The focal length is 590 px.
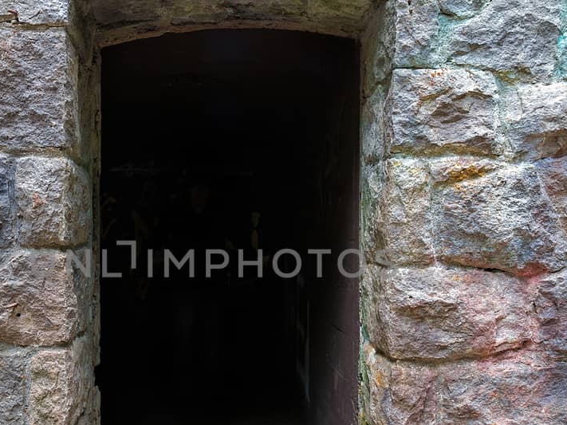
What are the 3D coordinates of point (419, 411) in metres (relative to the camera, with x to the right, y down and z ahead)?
(0.36, 0.54, 1.61)

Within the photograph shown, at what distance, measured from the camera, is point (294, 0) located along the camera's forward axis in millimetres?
1822

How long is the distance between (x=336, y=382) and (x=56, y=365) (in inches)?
52.5

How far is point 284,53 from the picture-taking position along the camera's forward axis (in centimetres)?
281

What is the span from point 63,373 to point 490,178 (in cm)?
126

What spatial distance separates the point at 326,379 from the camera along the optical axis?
109 inches

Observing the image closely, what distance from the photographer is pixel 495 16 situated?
1.69 meters

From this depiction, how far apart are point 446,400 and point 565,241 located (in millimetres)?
531

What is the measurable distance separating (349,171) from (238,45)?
2.90ft

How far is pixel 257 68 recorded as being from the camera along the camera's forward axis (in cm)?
300

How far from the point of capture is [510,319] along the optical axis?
65.1 inches

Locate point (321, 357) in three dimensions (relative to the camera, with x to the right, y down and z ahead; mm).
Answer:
(180, 731, 2945)

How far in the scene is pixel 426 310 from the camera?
1610mm

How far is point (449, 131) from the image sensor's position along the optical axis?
1.65 meters

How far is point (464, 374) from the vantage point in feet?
5.34

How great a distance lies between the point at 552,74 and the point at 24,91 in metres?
1.41

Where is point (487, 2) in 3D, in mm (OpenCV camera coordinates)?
(527, -546, 1697)

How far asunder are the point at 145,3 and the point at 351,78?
2.83 feet
